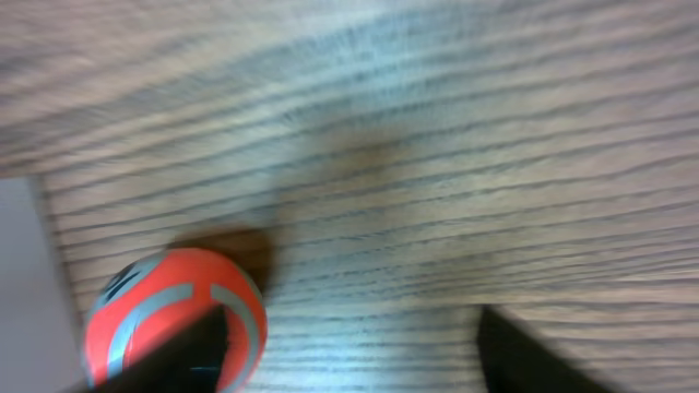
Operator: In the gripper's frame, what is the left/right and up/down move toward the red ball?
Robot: Left 5.3 centimetres; up 0.2 centimetres.
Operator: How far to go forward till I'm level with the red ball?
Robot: Around 1.3 centimetres.
